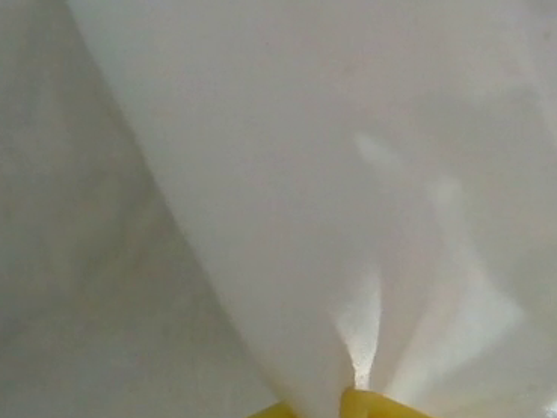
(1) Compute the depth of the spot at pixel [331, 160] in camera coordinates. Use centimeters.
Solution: 12.9 cm
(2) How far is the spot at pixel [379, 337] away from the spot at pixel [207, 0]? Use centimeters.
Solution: 8.3 cm
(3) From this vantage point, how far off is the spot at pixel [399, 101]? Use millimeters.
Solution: 133 mm
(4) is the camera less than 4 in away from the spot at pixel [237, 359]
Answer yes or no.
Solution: no
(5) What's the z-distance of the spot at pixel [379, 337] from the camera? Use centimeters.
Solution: 13.9 cm
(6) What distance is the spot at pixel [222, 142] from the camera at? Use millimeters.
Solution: 118 mm
